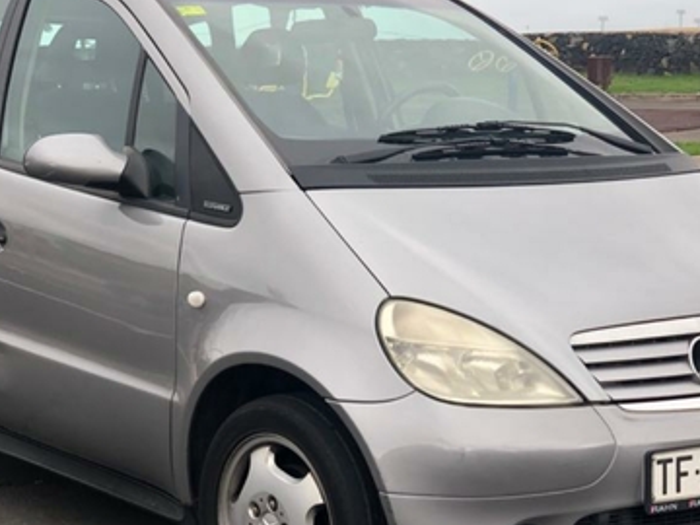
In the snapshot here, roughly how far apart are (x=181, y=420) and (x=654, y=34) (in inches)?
1732

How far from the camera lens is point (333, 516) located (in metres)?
3.69

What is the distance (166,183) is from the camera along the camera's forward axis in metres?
4.28

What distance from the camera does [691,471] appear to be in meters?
3.69

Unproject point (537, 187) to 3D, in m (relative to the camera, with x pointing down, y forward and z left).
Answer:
(-0.19, 4.18, -0.48)

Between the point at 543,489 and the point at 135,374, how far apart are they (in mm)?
1233

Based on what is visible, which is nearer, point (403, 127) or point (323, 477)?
point (323, 477)

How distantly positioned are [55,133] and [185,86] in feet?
2.01

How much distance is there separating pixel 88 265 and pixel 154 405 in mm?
462

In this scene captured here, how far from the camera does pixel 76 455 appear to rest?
461 cm

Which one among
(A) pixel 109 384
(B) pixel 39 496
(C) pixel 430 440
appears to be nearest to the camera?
(C) pixel 430 440

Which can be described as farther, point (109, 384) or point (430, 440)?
point (109, 384)

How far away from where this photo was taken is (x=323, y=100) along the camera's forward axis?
4.48 meters

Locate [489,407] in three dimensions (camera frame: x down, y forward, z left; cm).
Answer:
(32, 359, -31)

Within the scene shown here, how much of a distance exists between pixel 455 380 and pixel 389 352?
16 cm

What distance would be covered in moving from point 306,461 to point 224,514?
38 cm

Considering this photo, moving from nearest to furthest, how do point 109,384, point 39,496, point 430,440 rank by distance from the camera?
point 430,440, point 109,384, point 39,496

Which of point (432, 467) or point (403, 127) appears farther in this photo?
point (403, 127)

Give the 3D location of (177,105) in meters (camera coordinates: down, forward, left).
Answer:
(-0.42, 4.31, 0.46)

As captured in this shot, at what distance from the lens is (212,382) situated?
403cm

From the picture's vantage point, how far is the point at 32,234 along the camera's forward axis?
4.58 metres

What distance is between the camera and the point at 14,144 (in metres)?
4.86

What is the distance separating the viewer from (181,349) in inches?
161
